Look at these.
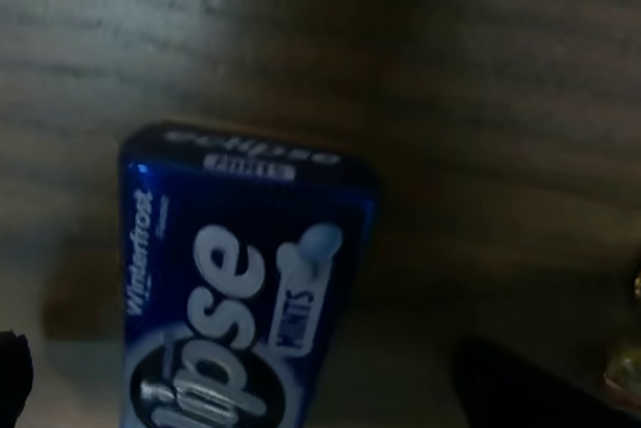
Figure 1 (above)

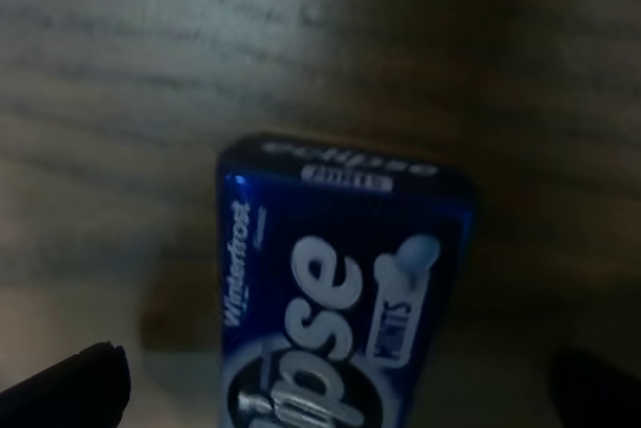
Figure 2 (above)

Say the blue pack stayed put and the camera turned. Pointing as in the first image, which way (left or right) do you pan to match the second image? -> Left.
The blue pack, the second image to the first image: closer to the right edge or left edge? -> Left edge.
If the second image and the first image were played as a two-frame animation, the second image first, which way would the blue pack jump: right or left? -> Left.
